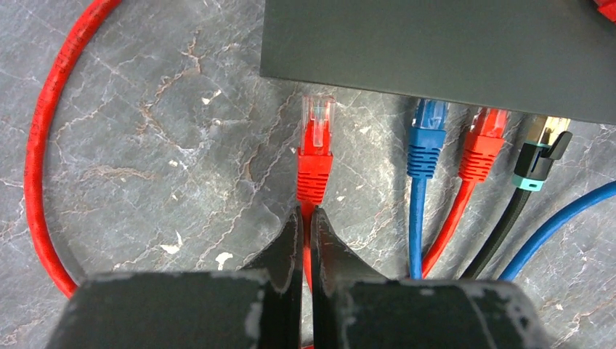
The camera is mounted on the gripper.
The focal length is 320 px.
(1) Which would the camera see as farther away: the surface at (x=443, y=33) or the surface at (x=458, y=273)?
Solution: The surface at (x=458, y=273) is the more distant one.
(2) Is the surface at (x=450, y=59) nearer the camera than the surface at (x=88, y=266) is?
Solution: Yes
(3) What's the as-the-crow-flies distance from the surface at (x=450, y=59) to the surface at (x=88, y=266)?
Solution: It comes to 0.182 m.
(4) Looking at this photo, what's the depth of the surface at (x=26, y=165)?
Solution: That's 0.129 m.
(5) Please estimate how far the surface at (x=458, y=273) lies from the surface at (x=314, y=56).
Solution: 0.139 m
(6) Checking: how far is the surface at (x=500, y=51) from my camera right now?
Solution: The surface at (x=500, y=51) sits about 0.116 m away.
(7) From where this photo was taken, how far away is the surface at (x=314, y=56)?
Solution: Close to 0.109 m.
